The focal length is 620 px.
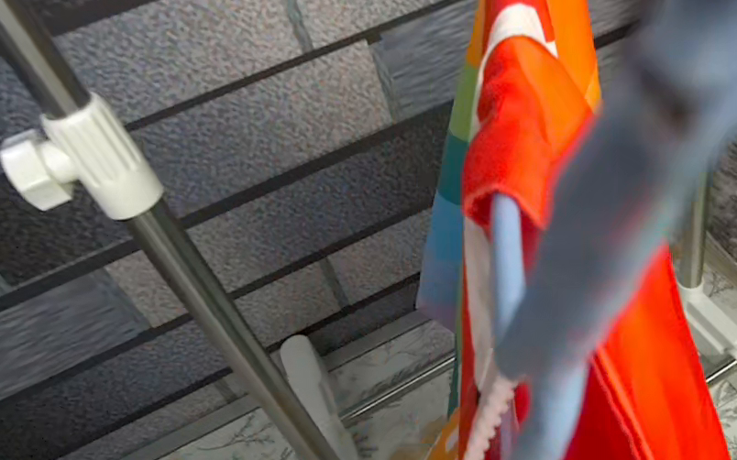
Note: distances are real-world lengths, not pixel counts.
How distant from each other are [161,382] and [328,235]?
0.220 meters

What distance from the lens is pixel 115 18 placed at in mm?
495

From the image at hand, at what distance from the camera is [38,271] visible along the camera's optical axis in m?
0.582

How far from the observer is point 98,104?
0.299 metres

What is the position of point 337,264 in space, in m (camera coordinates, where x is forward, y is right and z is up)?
(0.673, -0.024, -0.035)

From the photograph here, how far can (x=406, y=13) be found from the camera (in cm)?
54.8

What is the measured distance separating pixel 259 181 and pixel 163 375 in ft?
0.734

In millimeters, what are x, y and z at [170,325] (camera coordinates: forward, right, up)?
(651, -180, -88)

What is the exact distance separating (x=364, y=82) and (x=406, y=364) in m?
0.278

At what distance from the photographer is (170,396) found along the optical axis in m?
0.699

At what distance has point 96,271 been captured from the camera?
0.597m

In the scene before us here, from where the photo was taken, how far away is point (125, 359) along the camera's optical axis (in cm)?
65.7

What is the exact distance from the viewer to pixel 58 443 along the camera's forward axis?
687mm

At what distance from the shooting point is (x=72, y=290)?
1.970 ft

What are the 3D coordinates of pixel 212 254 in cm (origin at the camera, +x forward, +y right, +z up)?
(62.1, -13.6, -2.2)
